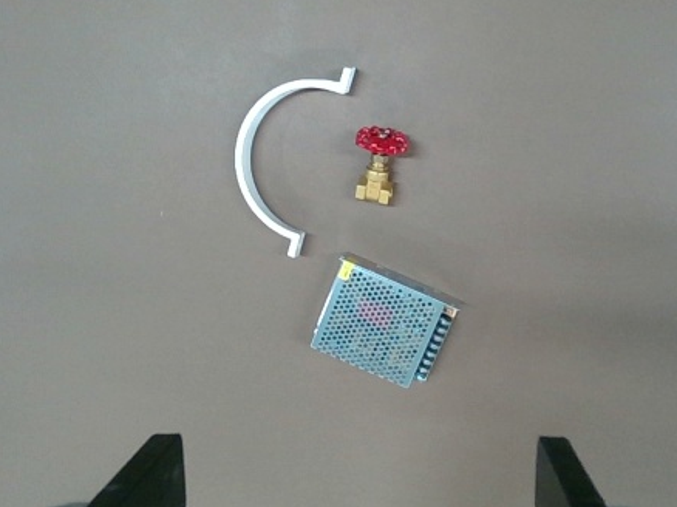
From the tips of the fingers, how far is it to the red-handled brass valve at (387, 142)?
Roughly 43.4 centimeters
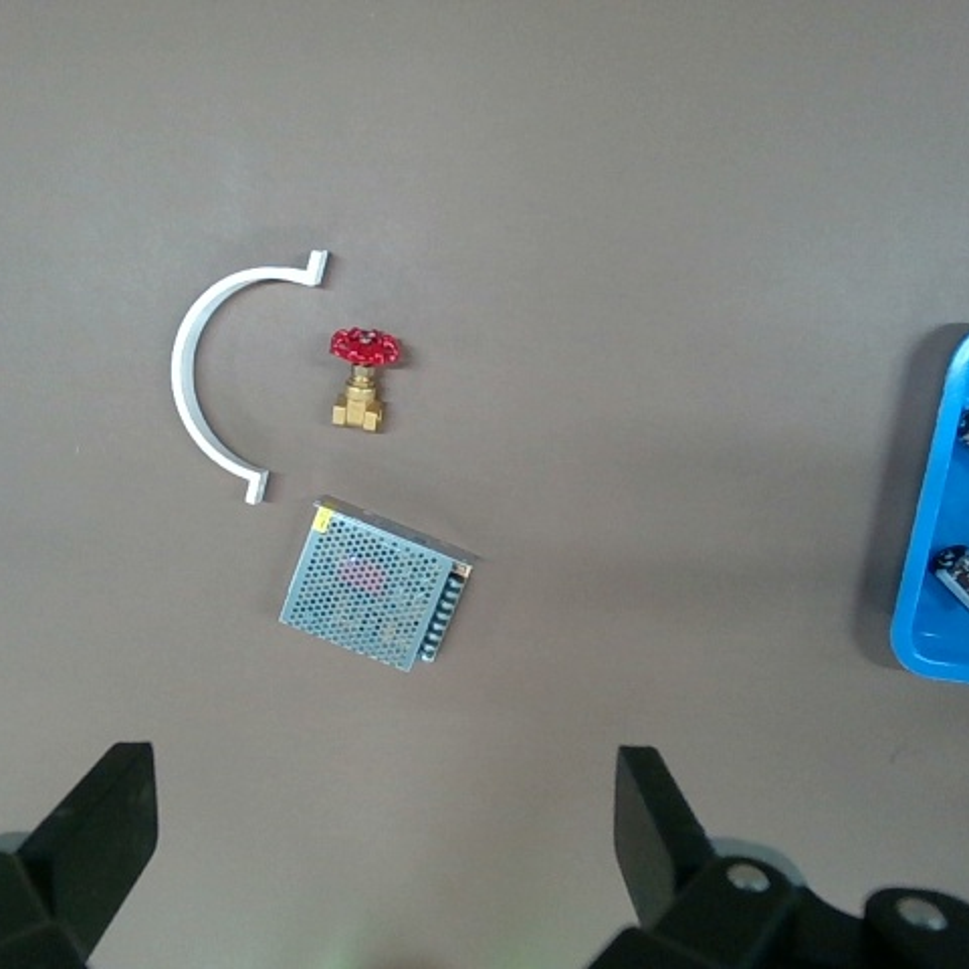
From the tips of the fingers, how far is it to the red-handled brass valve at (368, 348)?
Roughly 43.2 centimeters
